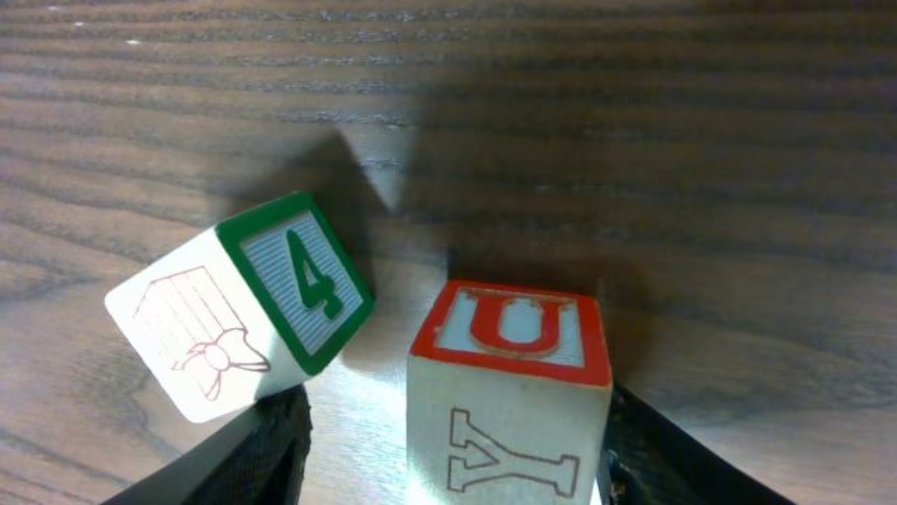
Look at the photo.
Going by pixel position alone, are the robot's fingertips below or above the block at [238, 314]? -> The robot's fingertips appear below the block at [238, 314] in the shot.
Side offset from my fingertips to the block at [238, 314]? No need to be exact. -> It's 0.03 m to the left.
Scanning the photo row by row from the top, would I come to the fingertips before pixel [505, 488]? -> Yes.
